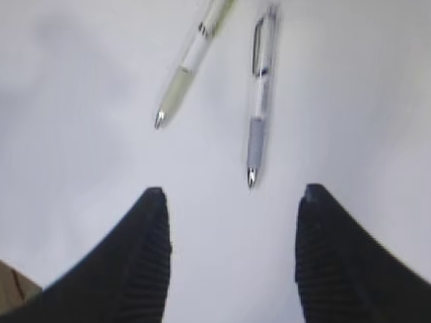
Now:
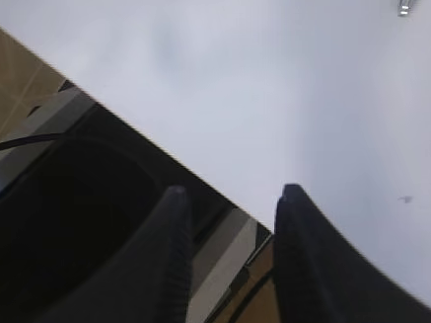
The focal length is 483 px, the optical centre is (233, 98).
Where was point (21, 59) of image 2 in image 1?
hidden
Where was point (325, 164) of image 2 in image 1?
out of view
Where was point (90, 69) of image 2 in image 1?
[26, 264]
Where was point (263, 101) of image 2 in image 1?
hidden
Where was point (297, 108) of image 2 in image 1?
[187, 276]
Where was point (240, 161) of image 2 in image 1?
out of view
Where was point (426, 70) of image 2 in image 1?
[280, 231]
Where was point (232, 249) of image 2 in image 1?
out of view
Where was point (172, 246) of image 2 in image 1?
on the gripper
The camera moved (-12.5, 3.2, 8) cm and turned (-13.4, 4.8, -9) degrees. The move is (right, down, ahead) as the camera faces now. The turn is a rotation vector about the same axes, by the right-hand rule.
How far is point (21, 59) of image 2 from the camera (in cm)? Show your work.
Same point in image 1: hidden, so can't triangulate
Depth ~ 128.0 cm
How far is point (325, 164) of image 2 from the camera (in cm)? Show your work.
Same point in image 1: out of view, so can't triangulate
Depth ~ 31.9 cm
